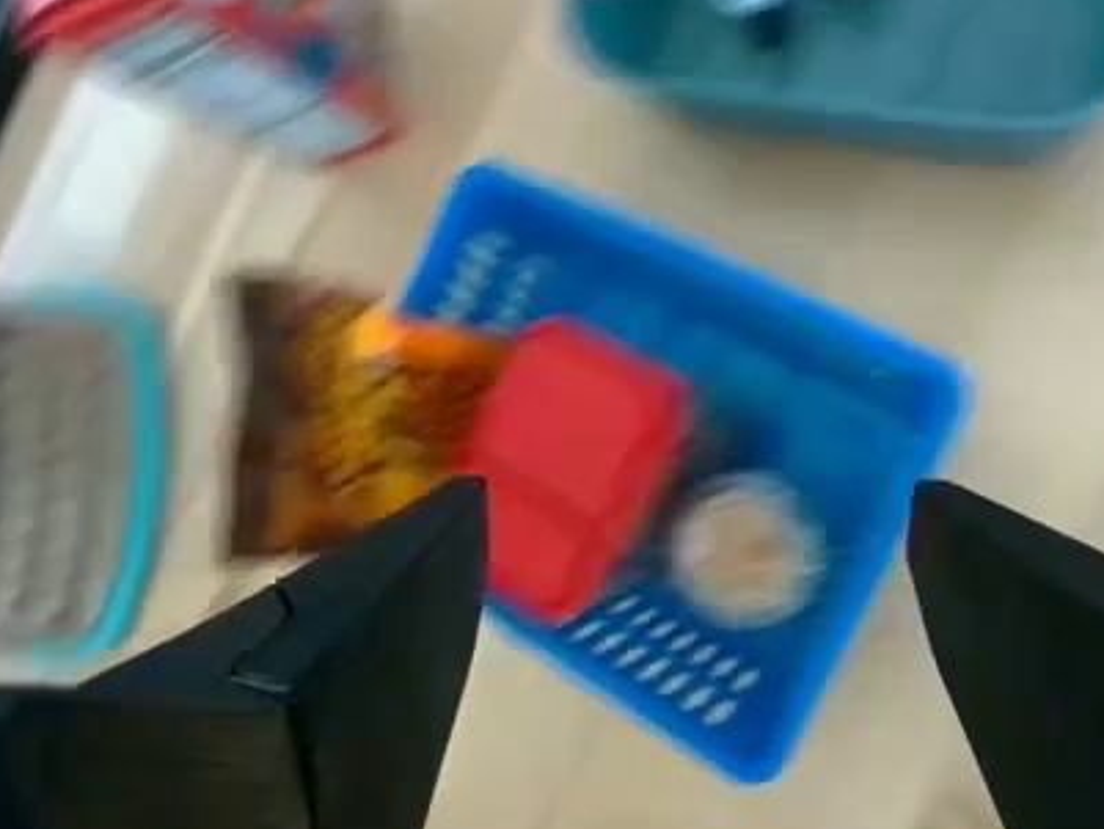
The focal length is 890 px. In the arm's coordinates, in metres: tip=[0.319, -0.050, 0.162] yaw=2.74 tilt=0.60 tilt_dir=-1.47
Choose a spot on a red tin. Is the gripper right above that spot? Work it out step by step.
Red tin: at (582, 461)
Where the gripper would land: (802, 515)
Gap right in the image ≈ -0.047 m
Gap up in the image ≈ 0.013 m
Image right, in the arm's axes = (cos(yaw), sin(yaw)) = (cos(2.74), sin(2.74)) = (-0.920, 0.391)
Image up, in the arm's axes = (-sin(yaw), cos(yaw)) = (-0.391, -0.920)
Move = gap right · image right + gap up · image up = -0.047 · (-0.920, 0.391) + 0.013 · (-0.391, -0.920) = (0.038, -0.030) m
New position = tip + move = (0.319, -0.050) + (0.038, -0.030) = (0.357, -0.080) m
Length of the move = √(0.038² + (-0.030)²) = 0.048 m
Lined up (within 0.02 m)? 0.048 ≥ 0.02, so no
